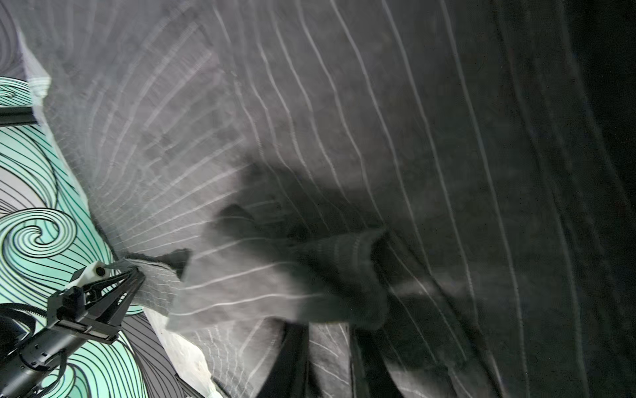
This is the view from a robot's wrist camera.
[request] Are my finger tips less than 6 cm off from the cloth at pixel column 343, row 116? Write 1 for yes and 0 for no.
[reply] 0
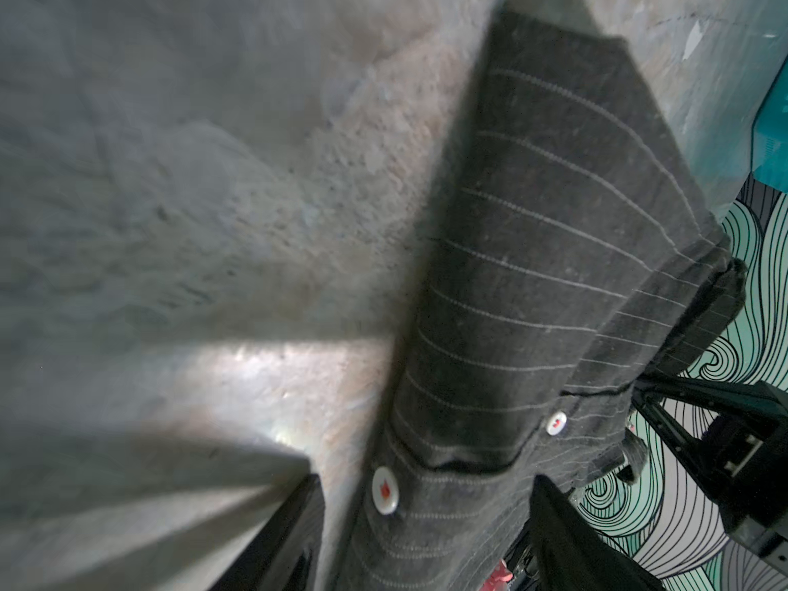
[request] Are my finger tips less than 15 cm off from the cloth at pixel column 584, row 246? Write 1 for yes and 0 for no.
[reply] 1
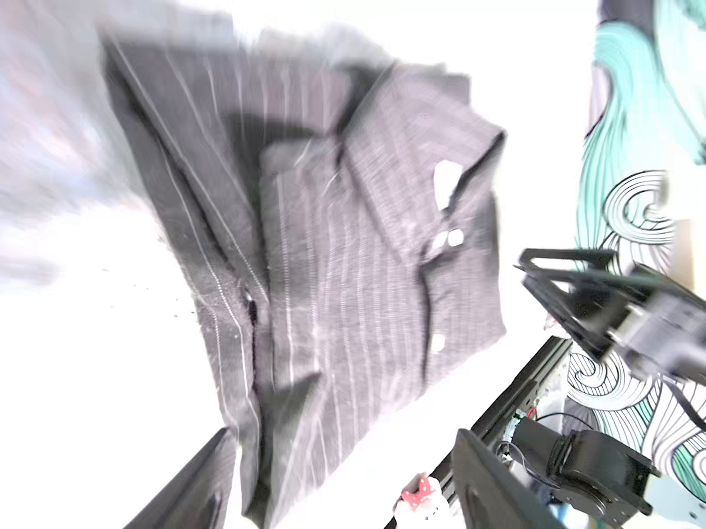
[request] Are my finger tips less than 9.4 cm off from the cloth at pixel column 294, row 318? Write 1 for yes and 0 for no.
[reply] 1
